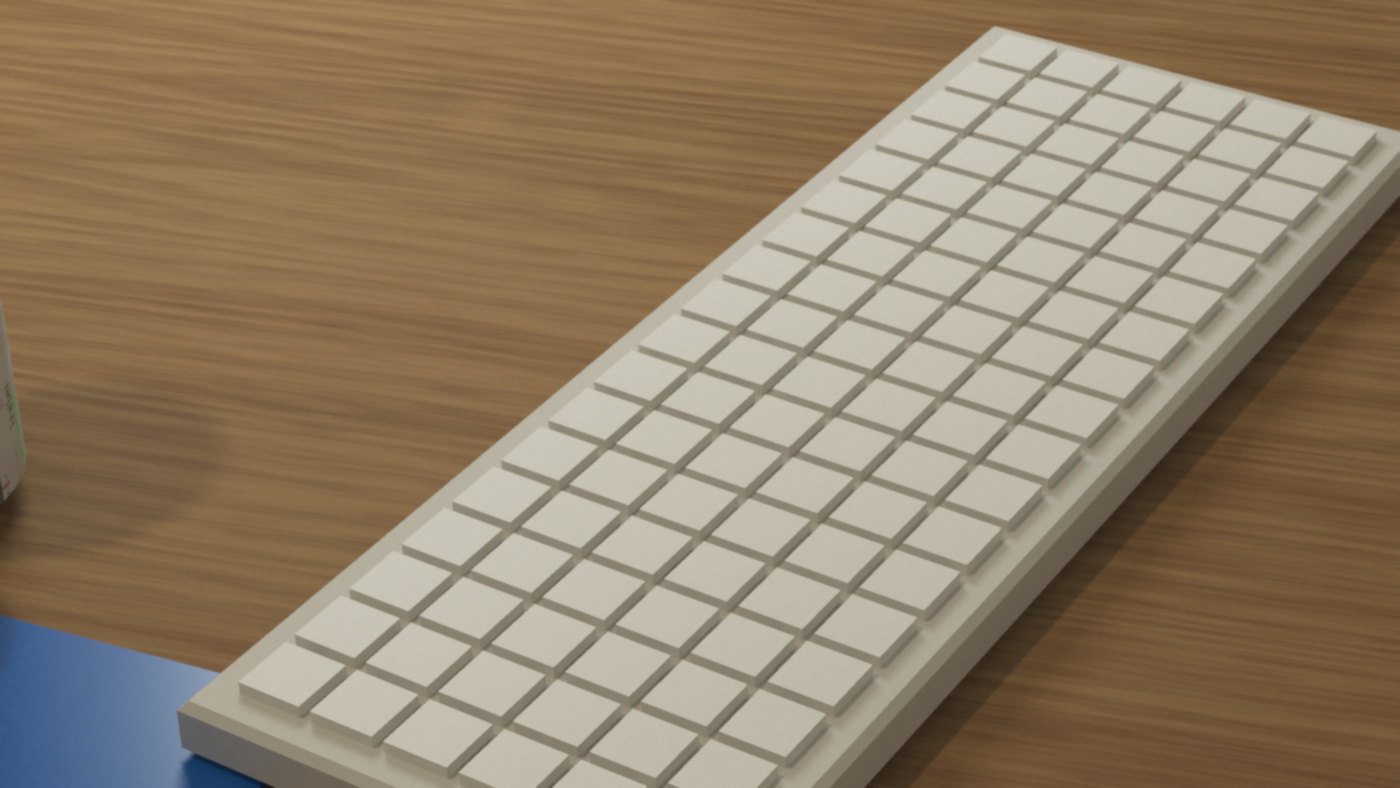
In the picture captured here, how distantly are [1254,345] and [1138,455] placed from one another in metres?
0.07

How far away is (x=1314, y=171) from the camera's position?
0.87 m

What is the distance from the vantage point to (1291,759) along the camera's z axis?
70.1 centimetres

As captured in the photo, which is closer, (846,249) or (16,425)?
(16,425)

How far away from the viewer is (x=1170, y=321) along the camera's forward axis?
0.81 metres

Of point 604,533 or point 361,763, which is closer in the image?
point 361,763

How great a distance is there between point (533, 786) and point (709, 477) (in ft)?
0.37

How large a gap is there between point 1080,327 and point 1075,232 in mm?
45

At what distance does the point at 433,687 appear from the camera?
2.295 feet

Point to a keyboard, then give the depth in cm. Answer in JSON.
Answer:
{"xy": [824, 450], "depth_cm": 76.6}

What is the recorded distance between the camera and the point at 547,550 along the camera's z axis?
28.99 inches

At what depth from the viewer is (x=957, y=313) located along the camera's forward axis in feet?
2.67

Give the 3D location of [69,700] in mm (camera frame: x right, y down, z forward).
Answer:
(-136, 66, 723)

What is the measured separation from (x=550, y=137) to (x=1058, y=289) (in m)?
0.17

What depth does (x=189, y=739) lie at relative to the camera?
70.3cm

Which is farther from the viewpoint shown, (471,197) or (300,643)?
(471,197)

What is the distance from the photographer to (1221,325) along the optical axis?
812 millimetres

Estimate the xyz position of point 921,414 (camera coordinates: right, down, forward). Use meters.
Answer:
(0.052, 0.005, 0.779)
